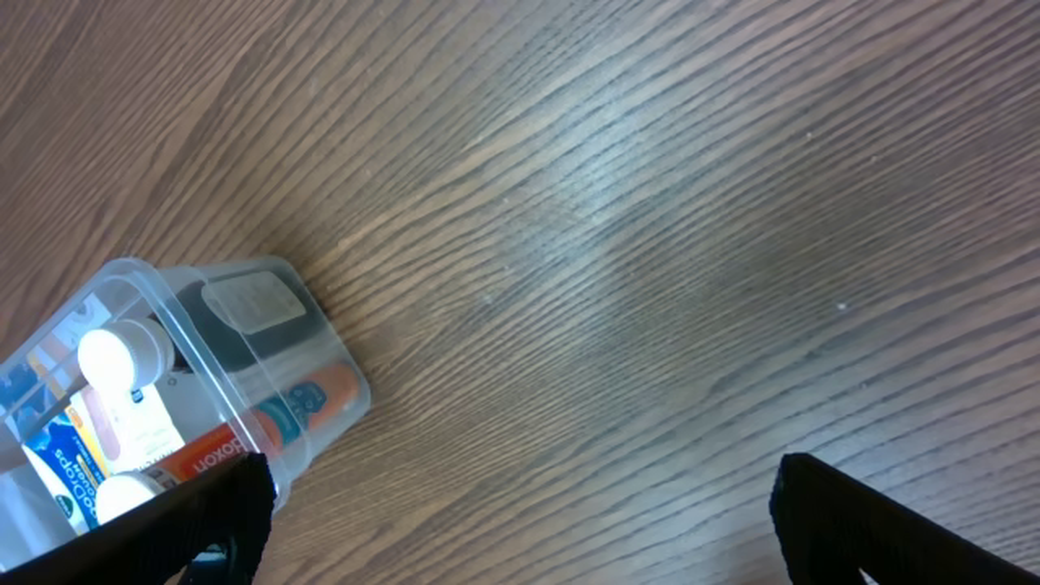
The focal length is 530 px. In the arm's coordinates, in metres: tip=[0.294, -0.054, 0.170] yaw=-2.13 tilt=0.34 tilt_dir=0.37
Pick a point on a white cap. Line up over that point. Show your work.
White cap: at (127, 356)
Spot straight below the gripper: (615, 282)
Error right in the image ≈ -0.184 m
Error up in the image ≈ -0.019 m
Image right, in the arm's axes = (cos(yaw), sin(yaw)) = (cos(-2.13), sin(-2.13)) = (-0.531, -0.848)
Image up, in the arm's axes = (-sin(yaw), cos(yaw)) = (0.848, -0.531)
Move = error right · image right + error up · image up = -0.184 · (-0.531, -0.848) + (-0.019) · (0.848, -0.531) = (0.082, 0.166) m
New position = tip + move = (0.294, -0.054) + (0.082, 0.166) = (0.376, 0.112) m
Distance to move = √(0.082² + 0.166²) = 0.185 m
Lined up before moving (within 0.02 m)? 0.185 ≥ 0.02, so no
